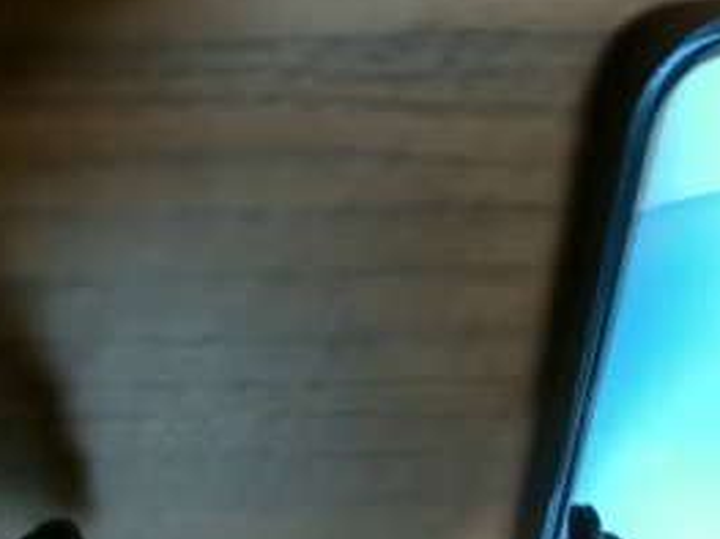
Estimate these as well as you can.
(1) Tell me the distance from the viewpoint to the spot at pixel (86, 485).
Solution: The depth is 10.1 centimetres.
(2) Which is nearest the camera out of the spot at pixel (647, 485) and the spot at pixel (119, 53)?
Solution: That would be the spot at pixel (119, 53).
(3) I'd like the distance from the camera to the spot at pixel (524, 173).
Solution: I'd estimate 9.2 centimetres.
